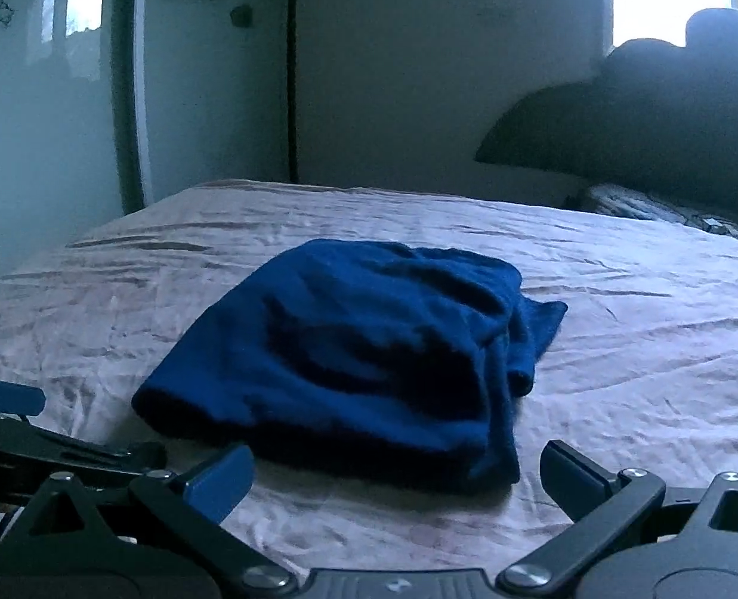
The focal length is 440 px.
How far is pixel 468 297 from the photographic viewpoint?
305 millimetres

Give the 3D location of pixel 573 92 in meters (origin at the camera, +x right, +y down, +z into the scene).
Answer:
(0.657, -0.708, 1.250)

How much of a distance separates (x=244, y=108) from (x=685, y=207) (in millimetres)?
1424

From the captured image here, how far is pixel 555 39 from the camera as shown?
121.7 cm

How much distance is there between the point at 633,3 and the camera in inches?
42.78

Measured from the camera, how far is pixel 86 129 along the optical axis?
0.854 m

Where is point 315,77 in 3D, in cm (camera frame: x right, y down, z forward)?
(-21.4, -85.9, 155.9)

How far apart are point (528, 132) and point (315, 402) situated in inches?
55.54

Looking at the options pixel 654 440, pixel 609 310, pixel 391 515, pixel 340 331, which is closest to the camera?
pixel 391 515

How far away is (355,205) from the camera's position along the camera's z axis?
701mm

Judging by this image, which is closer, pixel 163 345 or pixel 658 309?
pixel 163 345

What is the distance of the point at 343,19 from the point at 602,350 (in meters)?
1.598

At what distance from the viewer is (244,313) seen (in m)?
0.285

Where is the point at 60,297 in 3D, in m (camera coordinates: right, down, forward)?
(-0.341, -0.011, 0.405)

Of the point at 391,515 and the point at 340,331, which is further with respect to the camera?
the point at 340,331

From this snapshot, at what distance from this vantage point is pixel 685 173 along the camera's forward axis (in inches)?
46.33

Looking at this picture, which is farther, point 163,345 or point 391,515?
point 163,345

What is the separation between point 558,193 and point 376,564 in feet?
4.848

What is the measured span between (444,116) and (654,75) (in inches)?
29.69

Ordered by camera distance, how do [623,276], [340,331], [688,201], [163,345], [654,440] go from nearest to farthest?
[654,440]
[340,331]
[163,345]
[623,276]
[688,201]

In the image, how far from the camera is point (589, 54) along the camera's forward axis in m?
1.196

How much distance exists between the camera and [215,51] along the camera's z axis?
1174 millimetres

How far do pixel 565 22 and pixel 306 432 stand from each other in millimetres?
1562
